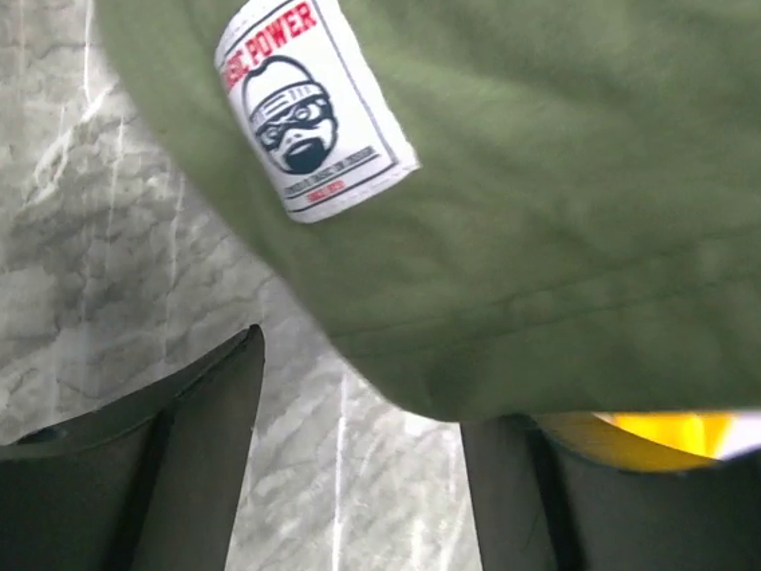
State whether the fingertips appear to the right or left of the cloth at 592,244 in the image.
left
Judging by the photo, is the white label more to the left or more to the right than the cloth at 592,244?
left
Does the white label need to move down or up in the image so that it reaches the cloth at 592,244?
down
